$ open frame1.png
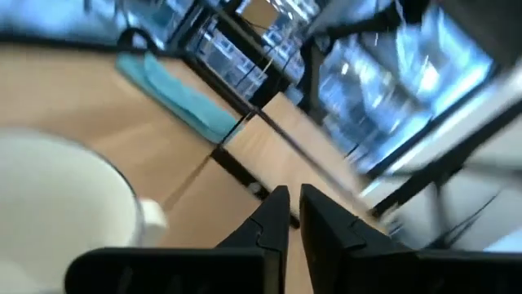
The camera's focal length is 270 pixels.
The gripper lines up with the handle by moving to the left.
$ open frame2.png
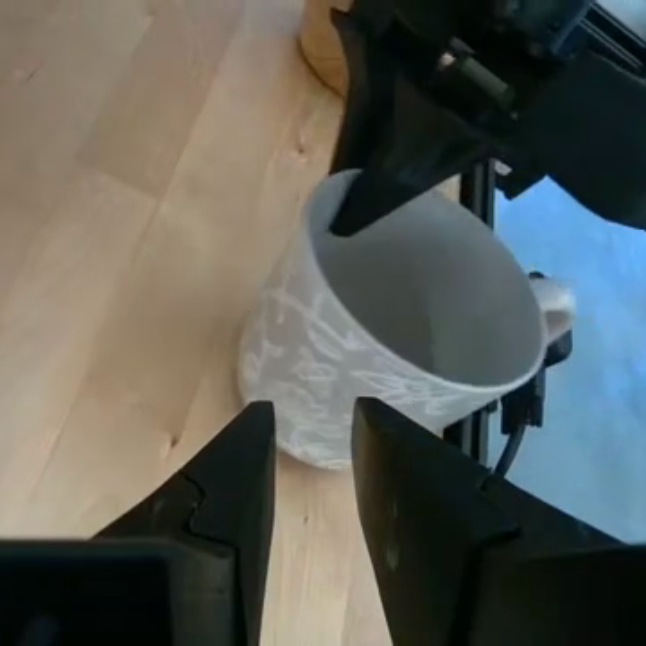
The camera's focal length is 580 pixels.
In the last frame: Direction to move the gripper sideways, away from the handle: left.
